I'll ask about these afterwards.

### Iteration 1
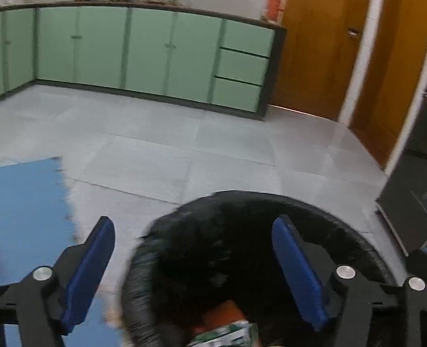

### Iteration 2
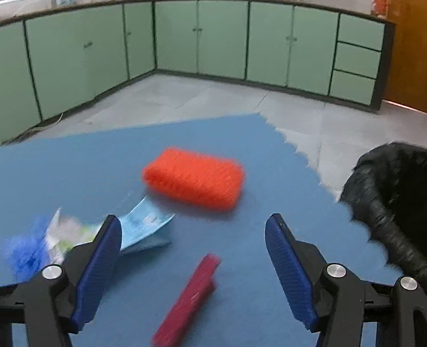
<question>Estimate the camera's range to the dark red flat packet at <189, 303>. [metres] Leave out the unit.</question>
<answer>0.17</answer>
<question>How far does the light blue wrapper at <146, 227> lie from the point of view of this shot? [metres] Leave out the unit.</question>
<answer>0.24</answer>
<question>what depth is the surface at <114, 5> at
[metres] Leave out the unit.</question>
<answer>1.65</answer>
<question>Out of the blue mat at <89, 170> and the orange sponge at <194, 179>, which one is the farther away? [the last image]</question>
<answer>blue mat</answer>
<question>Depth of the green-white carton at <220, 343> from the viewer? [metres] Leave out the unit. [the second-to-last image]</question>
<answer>0.40</answer>
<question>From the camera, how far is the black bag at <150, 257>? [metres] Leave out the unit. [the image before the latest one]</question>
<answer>0.26</answer>
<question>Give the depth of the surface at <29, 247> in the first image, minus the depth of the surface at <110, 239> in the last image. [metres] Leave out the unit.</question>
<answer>0.15</answer>
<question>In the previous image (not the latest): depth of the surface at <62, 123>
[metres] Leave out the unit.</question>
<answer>1.49</answer>
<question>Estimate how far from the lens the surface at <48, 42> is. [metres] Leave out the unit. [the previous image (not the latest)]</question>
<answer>1.76</answer>
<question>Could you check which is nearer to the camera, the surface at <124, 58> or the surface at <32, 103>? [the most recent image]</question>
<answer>surface at <32, 103></answer>
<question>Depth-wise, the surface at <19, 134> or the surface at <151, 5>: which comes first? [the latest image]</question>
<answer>surface at <19, 134></answer>
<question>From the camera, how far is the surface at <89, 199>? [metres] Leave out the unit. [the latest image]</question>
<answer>0.30</answer>
